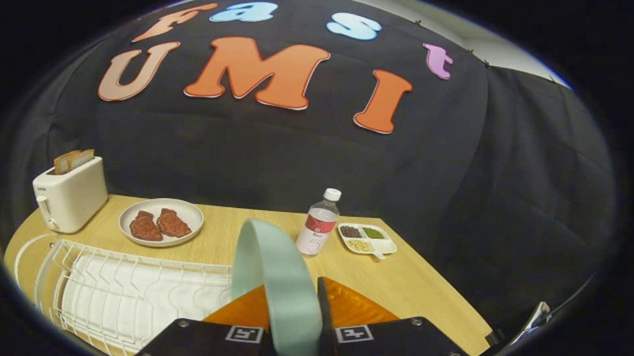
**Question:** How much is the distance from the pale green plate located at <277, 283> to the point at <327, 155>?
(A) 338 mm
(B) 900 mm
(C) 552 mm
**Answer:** (C) 552 mm

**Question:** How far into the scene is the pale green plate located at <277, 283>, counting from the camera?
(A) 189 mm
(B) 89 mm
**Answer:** (B) 89 mm

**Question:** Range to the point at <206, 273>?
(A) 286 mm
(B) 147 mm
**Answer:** (A) 286 mm

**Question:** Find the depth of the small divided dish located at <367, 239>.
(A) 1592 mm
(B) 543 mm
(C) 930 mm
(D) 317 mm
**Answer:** (B) 543 mm

